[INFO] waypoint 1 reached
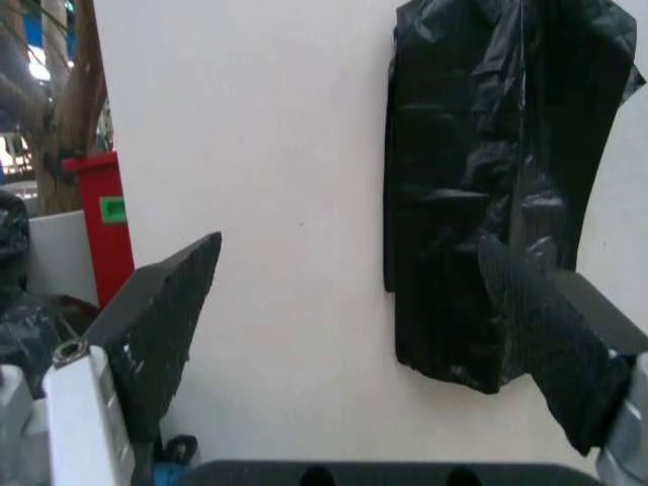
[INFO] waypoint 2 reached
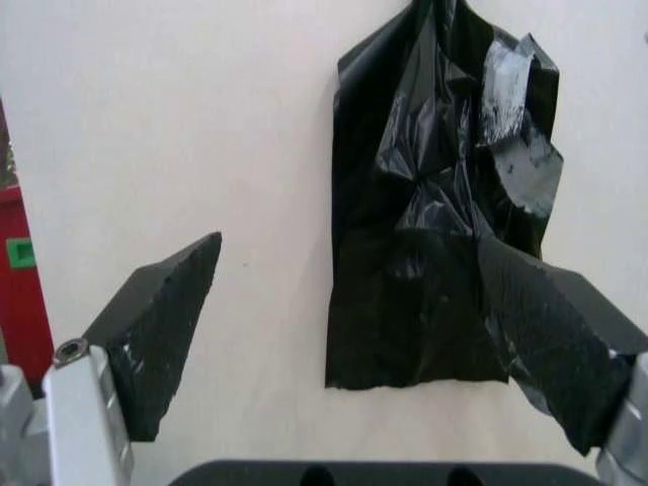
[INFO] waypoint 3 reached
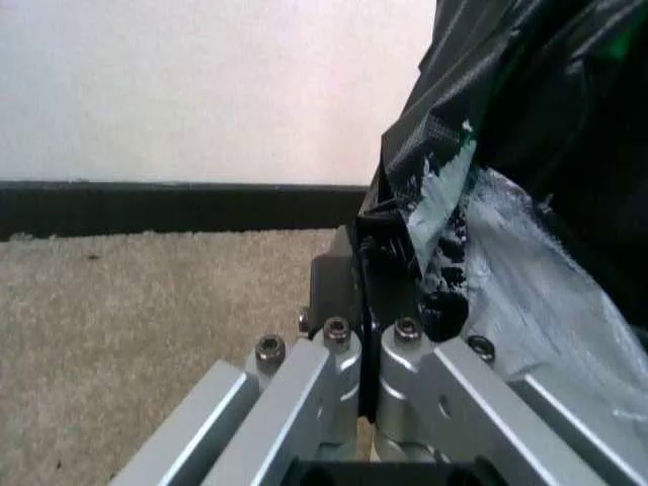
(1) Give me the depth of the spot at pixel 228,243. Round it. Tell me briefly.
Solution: I'd say 41 cm.
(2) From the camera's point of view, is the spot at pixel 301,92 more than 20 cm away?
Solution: yes
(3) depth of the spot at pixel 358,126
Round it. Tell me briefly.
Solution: The depth is 43 cm.
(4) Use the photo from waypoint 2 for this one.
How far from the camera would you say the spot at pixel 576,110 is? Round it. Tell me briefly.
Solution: I'd estimate 51 cm.
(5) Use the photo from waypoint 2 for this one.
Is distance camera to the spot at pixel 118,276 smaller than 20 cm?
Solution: no
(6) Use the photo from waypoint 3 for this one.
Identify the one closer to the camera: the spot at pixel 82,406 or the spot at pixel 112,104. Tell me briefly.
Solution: The spot at pixel 82,406 is nearer the lens.
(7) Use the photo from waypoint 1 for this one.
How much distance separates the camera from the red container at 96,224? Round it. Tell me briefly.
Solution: About 66 cm from the camera.
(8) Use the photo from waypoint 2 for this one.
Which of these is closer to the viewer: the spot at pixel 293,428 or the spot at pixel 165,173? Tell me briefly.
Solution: Going with the spot at pixel 165,173.
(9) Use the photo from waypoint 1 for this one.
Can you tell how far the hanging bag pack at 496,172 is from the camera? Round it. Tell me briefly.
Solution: It's about 45 cm away.
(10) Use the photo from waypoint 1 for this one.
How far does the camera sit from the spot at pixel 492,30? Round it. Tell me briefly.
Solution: That's 43 cm.
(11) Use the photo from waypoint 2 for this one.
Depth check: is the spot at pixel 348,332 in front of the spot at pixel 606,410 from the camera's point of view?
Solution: no
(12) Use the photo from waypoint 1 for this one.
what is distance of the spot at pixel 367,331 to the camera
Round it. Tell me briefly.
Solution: Looks like 56 cm.
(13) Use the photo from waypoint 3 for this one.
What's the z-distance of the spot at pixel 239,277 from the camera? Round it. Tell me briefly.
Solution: 38 cm, roughly.
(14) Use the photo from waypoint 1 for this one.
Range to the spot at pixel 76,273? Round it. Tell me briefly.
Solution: That's 71 cm.
